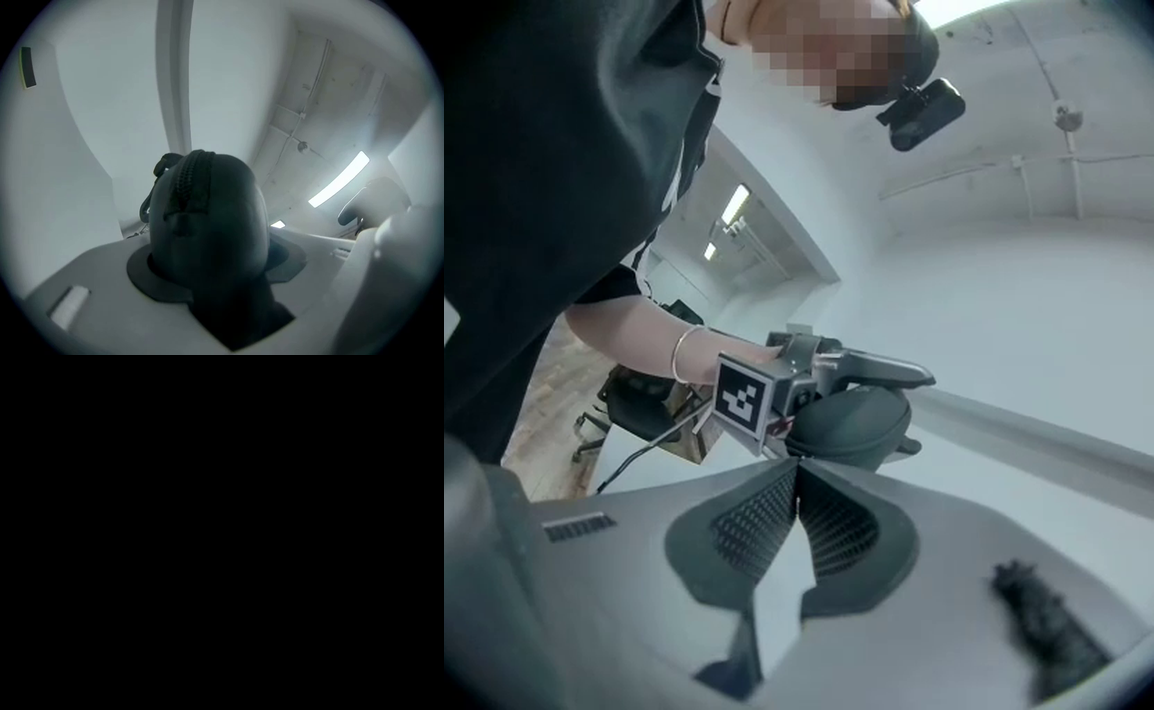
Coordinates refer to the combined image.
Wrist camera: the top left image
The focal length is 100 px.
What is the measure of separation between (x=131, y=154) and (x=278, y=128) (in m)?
1.989

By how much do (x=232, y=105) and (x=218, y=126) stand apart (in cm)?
23.1

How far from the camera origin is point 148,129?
63.0 cm

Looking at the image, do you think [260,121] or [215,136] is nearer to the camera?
[215,136]

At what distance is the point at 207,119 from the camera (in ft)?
2.538

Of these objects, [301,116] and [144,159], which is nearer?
[144,159]

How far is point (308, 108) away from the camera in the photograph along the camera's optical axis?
3.658ft

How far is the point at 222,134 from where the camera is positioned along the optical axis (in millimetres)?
1030

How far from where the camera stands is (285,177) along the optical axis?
1978 mm

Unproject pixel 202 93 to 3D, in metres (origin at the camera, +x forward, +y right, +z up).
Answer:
(0.596, -0.123, 0.563)

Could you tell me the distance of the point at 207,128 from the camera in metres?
0.839

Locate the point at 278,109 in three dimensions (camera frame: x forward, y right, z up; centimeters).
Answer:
(138.2, 92.7, 105.9)

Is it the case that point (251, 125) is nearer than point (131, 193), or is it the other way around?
point (131, 193)

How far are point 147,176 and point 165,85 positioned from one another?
0.772m

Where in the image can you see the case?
[207,223]

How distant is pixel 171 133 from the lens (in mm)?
793

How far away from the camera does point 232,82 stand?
663 mm

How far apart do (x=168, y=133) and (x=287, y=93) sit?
5.655ft
